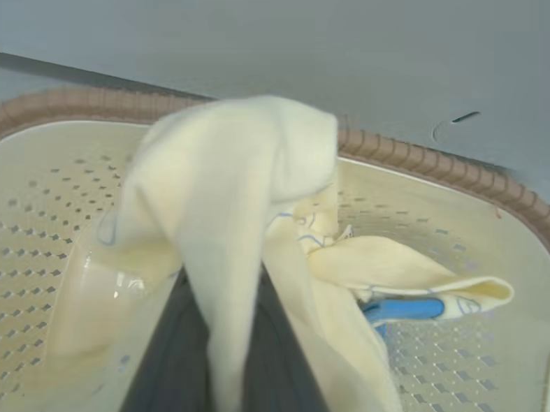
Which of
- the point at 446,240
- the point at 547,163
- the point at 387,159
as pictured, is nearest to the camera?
the point at 387,159

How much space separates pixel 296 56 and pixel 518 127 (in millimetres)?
131

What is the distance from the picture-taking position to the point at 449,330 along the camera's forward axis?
19.9 centimetres

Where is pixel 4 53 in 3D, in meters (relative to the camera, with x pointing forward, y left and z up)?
(0.212, 0.191, 0.108)

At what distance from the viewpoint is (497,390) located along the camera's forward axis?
0.596ft

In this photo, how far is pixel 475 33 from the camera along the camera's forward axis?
5.58 inches

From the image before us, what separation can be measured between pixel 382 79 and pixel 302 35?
5.1 cm

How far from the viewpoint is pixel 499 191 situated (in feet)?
0.500

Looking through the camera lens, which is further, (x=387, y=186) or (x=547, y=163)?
(x=547, y=163)

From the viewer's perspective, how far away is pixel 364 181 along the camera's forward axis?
0.516 feet

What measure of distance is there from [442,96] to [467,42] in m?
0.045

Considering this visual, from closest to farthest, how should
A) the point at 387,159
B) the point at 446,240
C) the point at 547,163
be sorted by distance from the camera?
the point at 387,159 → the point at 446,240 → the point at 547,163

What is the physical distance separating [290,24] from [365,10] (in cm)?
3.3

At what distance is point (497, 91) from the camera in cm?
17.6

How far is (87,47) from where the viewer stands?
20.3cm

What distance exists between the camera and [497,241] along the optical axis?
0.169m

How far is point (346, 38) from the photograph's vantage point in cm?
15.8

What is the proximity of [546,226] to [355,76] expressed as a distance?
0.107 meters

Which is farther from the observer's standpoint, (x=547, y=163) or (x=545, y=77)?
(x=547, y=163)

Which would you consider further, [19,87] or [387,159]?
[19,87]

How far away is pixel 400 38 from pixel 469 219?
8.6 centimetres

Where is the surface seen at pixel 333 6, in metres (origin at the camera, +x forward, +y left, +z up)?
(0.140, -0.024, 0.081)

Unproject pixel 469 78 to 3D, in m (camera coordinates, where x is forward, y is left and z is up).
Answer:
(0.171, -0.091, 0.060)
